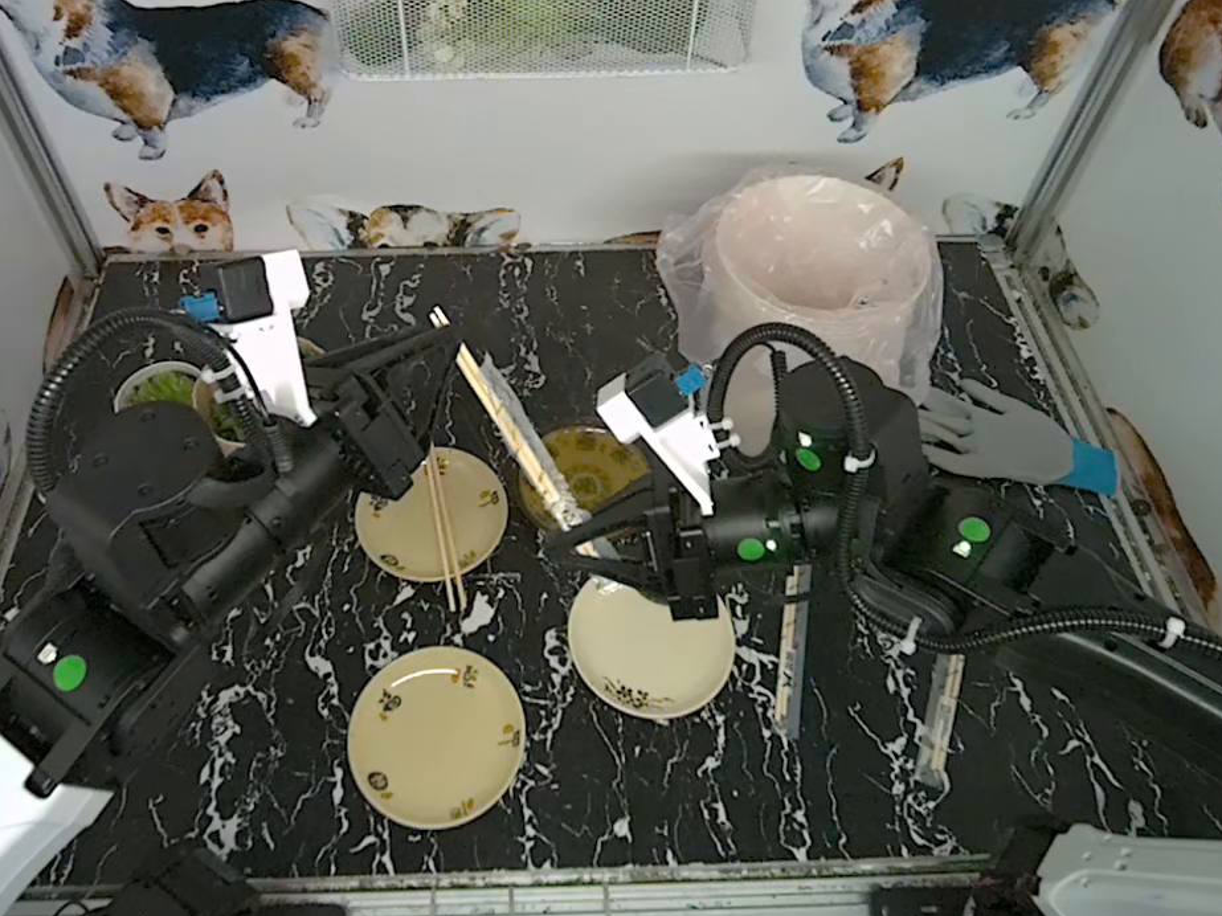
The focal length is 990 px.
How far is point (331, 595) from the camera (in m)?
0.955
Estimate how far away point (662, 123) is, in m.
1.161
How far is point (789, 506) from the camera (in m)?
0.579
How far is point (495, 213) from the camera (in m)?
1.264
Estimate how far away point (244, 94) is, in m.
1.115
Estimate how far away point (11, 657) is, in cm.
44.5
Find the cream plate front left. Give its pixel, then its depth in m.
(433, 728), 0.857 m
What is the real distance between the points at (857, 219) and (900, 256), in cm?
6.7
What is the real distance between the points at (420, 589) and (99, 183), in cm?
63.7
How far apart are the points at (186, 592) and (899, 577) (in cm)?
36.8
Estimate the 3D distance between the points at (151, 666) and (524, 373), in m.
0.703
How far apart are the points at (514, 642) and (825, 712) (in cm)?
28.3
